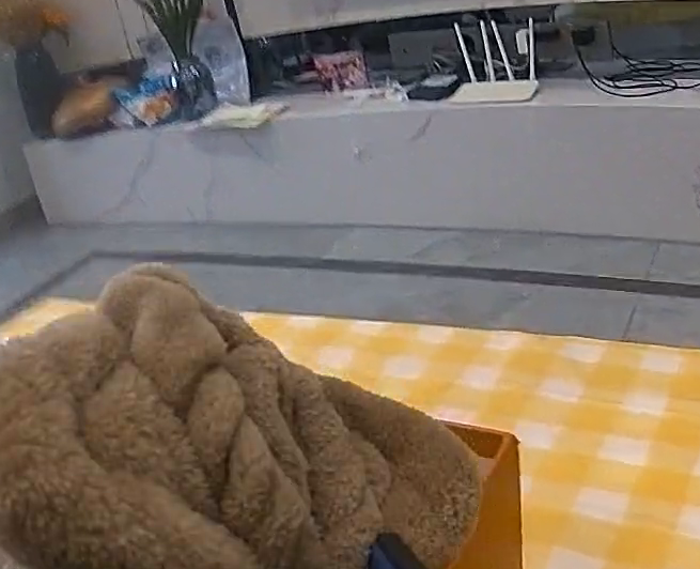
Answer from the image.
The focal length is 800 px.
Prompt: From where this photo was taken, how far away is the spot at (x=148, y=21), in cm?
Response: It's about 225.9 centimetres away.

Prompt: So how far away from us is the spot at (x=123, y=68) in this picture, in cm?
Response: Maybe 237.8 centimetres.

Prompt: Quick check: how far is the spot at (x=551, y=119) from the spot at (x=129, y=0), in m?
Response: It comes to 1.345 metres.

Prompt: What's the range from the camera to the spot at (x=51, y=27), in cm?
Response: I'd say 236.4 centimetres.

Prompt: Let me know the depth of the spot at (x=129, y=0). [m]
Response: Roughly 2.242 metres.

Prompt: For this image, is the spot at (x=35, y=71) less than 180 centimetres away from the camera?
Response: No

